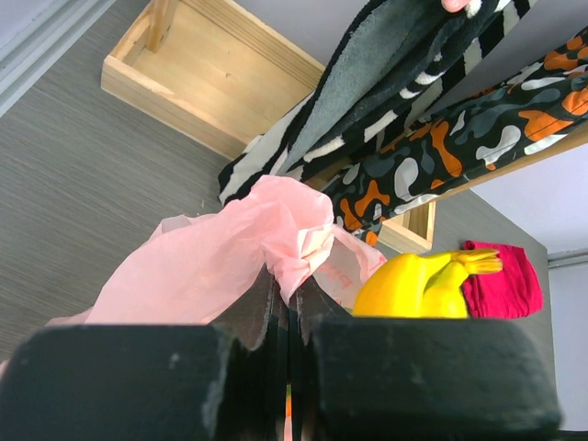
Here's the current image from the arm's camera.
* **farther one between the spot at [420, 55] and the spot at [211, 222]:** The spot at [420, 55].
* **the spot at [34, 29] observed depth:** 47.2 cm.
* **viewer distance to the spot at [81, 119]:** 44.0 cm.
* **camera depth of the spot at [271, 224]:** 15.1 cm.
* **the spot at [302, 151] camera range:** 32.3 cm.
